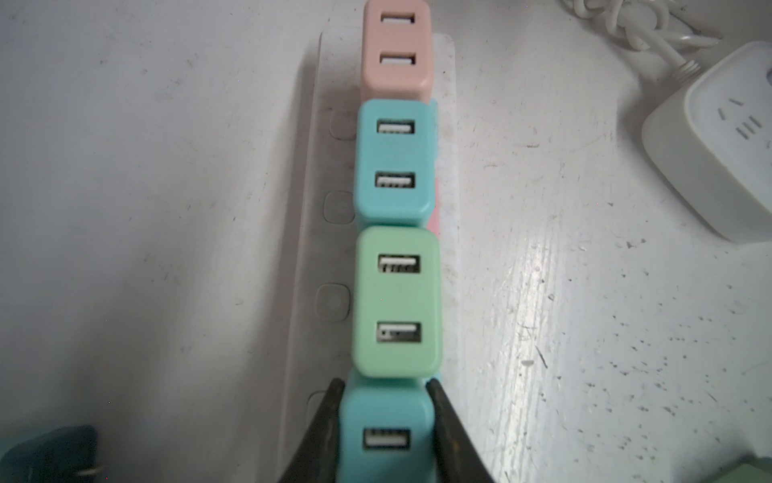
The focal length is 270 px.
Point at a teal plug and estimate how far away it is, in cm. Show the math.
Pixel: (394, 154)
Endpoints: (393, 225), (398, 99)
Size in the image = √((398 − 393)² + (225 − 99)²) = 126 px
True size ≈ 4.2 cm
Distance = focal length × true size / size in the image = 270 × 4.2 / 126 = 9.0 cm
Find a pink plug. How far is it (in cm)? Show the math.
Pixel: (394, 45)
Endpoints: (362, 51), (433, 51)
Size in the image = 433 − 362 = 71 px
True size ≈ 2.6 cm
Distance = focal length × true size / size in the image = 270 × 2.6 / 71 = 9.9 cm
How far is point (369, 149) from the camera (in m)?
0.090
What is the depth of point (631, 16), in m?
0.183
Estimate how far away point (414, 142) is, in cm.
9.1
